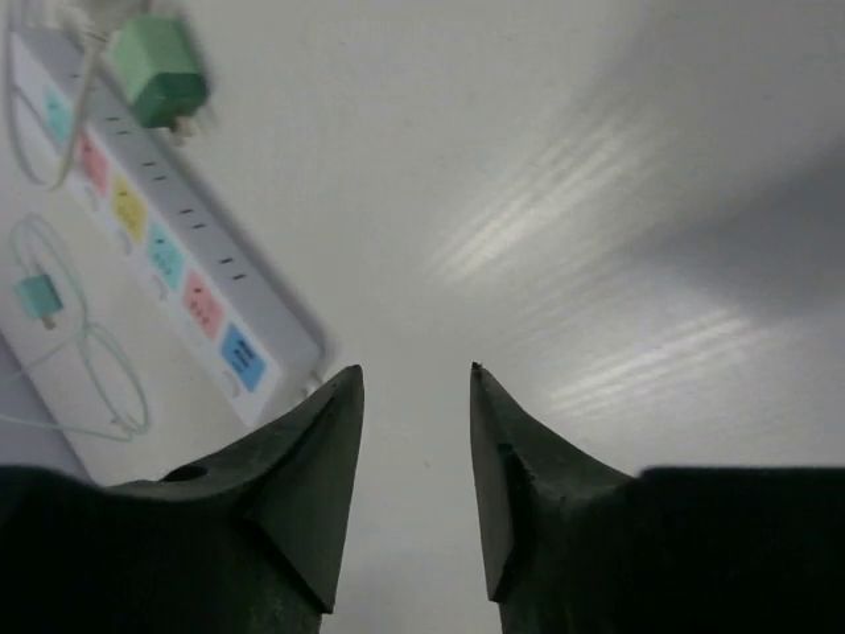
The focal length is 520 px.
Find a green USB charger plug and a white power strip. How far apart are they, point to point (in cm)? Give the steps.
Green USB charger plug: pixel (163, 82), depth ≈ 26.8 cm
White power strip: pixel (247, 340), depth ≈ 29.4 cm
Gap across the image ≈ 14.0 cm
Depth gap = 29.4 − 26.8 = 2.6 cm
Distance = √(gap across the image² + depth gap²) = √(14.0² + 2.6²) = 14.2 cm
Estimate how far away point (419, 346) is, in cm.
25.5
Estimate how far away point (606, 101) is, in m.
0.17
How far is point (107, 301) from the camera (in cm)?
48.2
